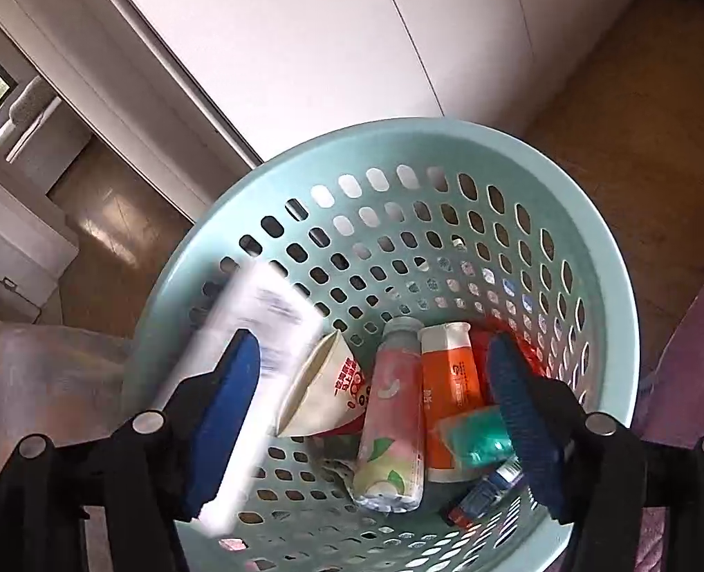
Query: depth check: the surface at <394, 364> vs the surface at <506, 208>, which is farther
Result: The surface at <394, 364>.
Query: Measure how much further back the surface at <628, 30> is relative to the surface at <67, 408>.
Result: 0.810 meters.
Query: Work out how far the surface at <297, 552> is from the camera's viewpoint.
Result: 0.211 meters.
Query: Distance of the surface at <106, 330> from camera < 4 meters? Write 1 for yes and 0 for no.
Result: 1
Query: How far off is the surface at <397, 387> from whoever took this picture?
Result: 0.311 meters.
